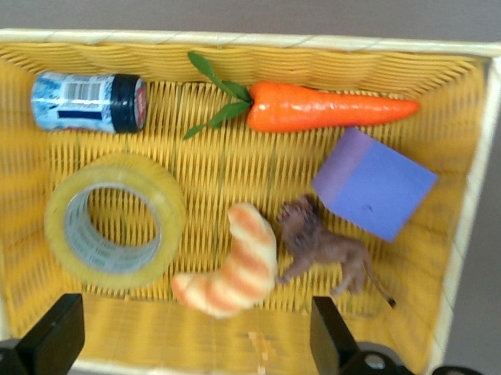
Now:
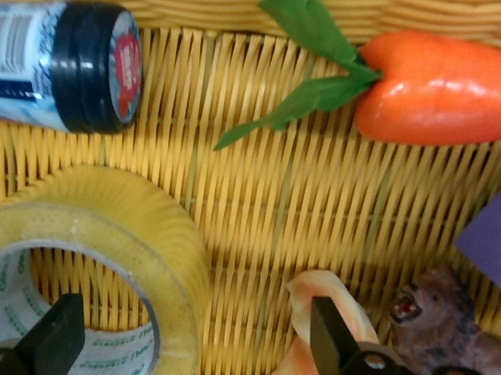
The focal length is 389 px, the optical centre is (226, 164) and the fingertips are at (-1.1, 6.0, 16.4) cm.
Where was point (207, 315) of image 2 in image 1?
[186, 232]
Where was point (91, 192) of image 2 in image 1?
[124, 162]
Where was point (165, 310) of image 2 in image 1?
[163, 216]
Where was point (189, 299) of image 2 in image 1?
[175, 212]
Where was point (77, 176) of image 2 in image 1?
[114, 156]
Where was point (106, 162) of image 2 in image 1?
[128, 150]
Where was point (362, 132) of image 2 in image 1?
[252, 127]
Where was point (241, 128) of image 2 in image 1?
[196, 128]
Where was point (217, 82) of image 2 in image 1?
[184, 106]
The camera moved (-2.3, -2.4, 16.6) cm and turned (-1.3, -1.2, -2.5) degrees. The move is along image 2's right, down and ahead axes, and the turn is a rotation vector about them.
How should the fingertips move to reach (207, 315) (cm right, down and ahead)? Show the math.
Same point in image 1: (186, 232)
Lens distortion: small
Corrected for the turn = (186, 232) rotated by (1.3, 1.2, 2.5) degrees = (192, 221)
Parallax in y = 221 − 315 = -94 px
Pixels from centre = 221 − 164 = 57 px
Depth = (focal length × move down − pixels from centre × move ahead) ÷ parallax = (389 × (-2.4) − 57 × 16.6) ÷ (-94) = (-933.6 − 946.2) ÷ (-94) = -1879.8 ÷ (-94) = 20.0 cm
Right of the camera = (x − centre x) × depth ÷ focal length = (207 − 226) × 20.0 ÷ 389 = -1.0 cm
Down from the camera = (y − centre y) × depth ÷ focal length = (315 − 164) × 20.0 ÷ 389 = 7.8 cm
Offset = (right, down, depth) − fingertips = (-1.0, 7.8, 20.0) − (-1.1, 6.0, 16.4) = (0.1, 1.8, 3.6) cm
Between the fingers? no
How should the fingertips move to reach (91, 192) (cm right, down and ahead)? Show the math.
Same point in image 1: (124, 162)
Lens distortion: small
Corrected for the turn = (124, 162) rotated by (1.3, 1.2, 2.5) degrees = (133, 149)
Parallax in y = 149 − 192 = -43 px
Pixels from centre = 149 − 164 = -15 px
Depth = (focal length × move down − pixels from centre × move ahead) ÷ parallax = (389 × (-2.4) − (-15) × 16.6) ÷ (-43) = (-933.6 − (-249)) ÷ (-43) = -684.6 ÷ (-43) = 15.9 cm
Right of the camera = (x − centre x) × depth ÷ focal length = (91 − 226) × 15.9 ÷ 389 = -5.5 cm
Down from the camera = (y − centre y) × depth ÷ focal length = (192 − 164) × 15.9 ÷ 389 = 1.1 cm
Offset = (right, down, depth) − fingertips = (-5.5, 1.1, 15.9) − (-1.1, 6.0, 16.4) = (-4.4, -4.9, -0.5) cm
Between the fingers? no
